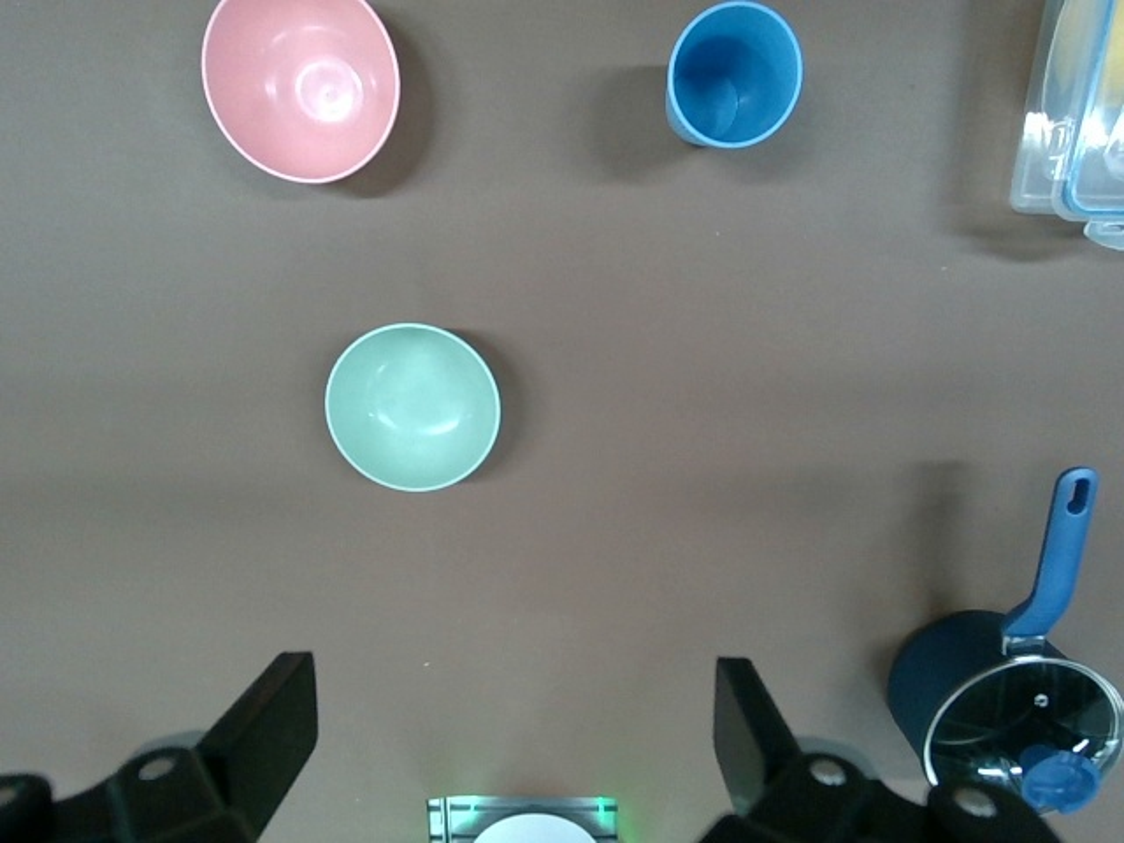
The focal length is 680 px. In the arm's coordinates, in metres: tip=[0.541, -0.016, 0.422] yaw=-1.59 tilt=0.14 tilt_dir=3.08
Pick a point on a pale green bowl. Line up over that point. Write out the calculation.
Pale green bowl: at (413, 404)
Going straight down, the gripper lands at: (551, 368)
Error right in the picture ≈ -0.118 m
Error up in the picture ≈ -0.030 m
Picture right, in the arm's axes = (cos(yaw), sin(yaw)) = (cos(-1.59), sin(-1.59)) = (-0.019, -1.000)
Picture up, in the arm's axes = (-sin(yaw), cos(yaw)) = (1.000, -0.019)
Move = error right × picture right + error up × picture up = -0.118 × (-0.019, -1.000) + (-0.030) × (1.000, -0.019) = (-0.028, 0.119) m
Target = tip + move = (0.541, -0.016) + (-0.028, 0.119) = (0.513, 0.103) m
Length of the move = √((-0.028)² + 0.119²) = 0.122 m
Lined up before the move (within 0.02 m)? 0.122 ≥ 0.02, so no
